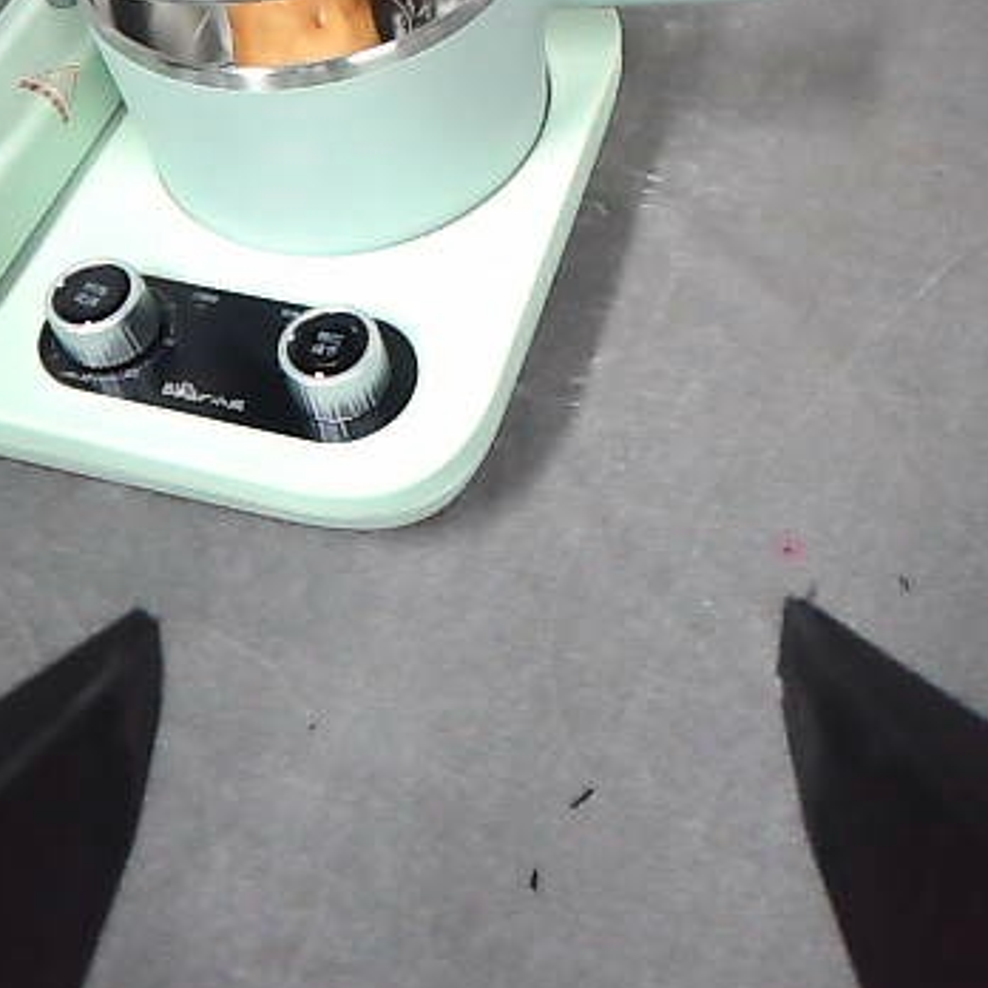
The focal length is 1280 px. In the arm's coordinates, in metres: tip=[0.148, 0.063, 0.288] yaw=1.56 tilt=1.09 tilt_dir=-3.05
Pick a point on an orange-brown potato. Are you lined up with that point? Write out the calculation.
Orange-brown potato: pixel (296, 29)
Going straight down, the gripper lands: below the image
Offset right in the image ~ -0.078 m
Offset up in the image ~ 0.286 m
Image right, in the arm's axes = (cos(yaw), sin(yaw)) = (cos(1.56), sin(1.56)) = (0.011, 1.000)
Image up, in the arm's axes = (-sin(yaw), cos(yaw)) = (-1.000, 0.011)
Move = offset right * image right + offset up * image up = -0.078 * (0.011, 1.000) + 0.286 * (-1.000, 0.011) = (-0.287, -0.075) m
New position = tip + move = (0.148, 0.063) + (-0.287, -0.075) = (-0.139, -0.012) m
Length of the move = sqrt((-0.287)**2 + (-0.075)**2) = 0.297 m
Lined up (within 0.02 m)? 0.297 >= 0.02, so no
